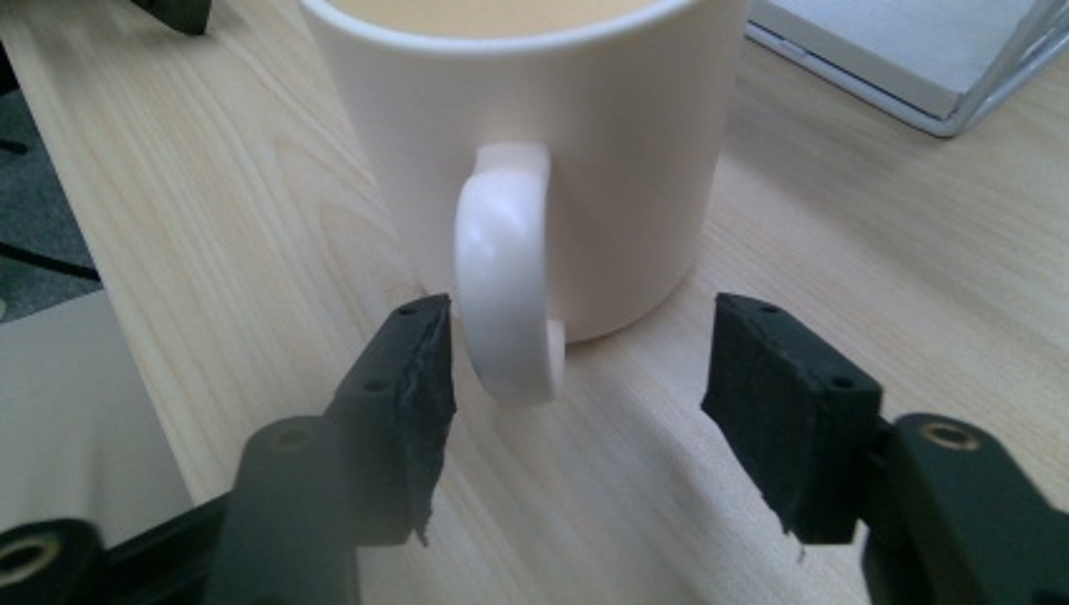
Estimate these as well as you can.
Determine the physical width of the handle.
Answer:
1.4 cm
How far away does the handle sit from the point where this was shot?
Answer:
8.2 cm
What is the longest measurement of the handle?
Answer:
4.4 cm
